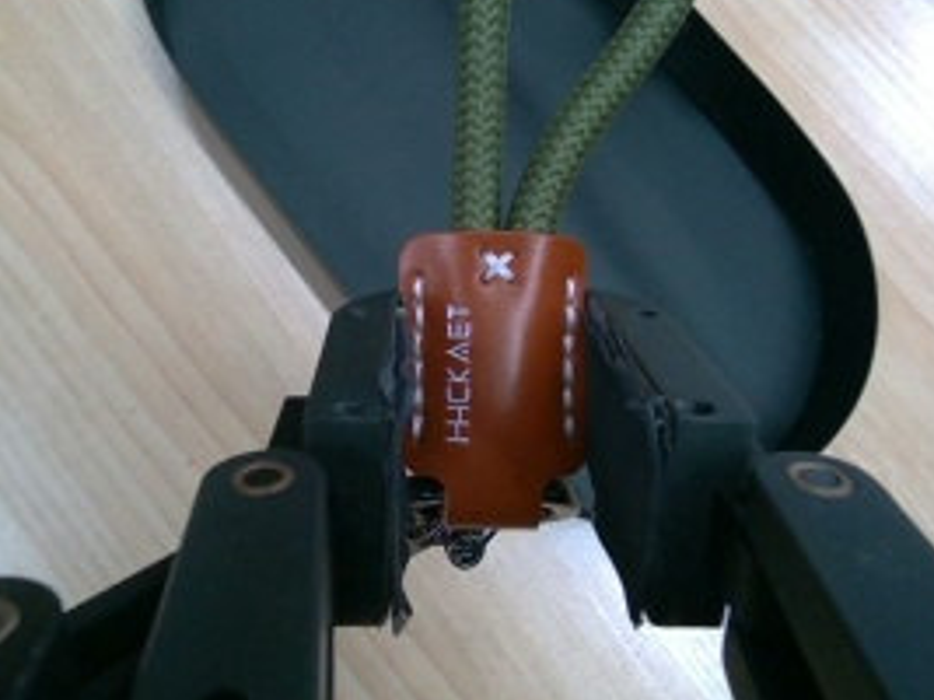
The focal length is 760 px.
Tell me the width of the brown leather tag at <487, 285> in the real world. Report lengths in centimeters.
roughly 1.9 centimeters

